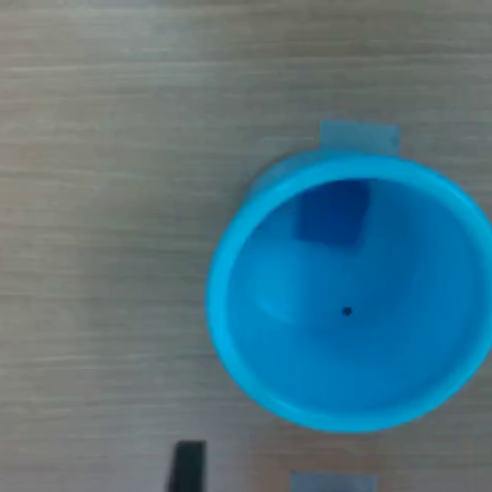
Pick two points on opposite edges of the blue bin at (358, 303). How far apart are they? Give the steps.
Real span ≈ 10.2 cm
Edges: (253, 397), (452, 183)
Apparent span = sqrt((452 - 253)^2 + (397 - 183)^2) = 292 px
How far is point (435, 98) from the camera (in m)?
0.261
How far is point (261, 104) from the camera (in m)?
0.262
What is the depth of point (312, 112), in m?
0.263
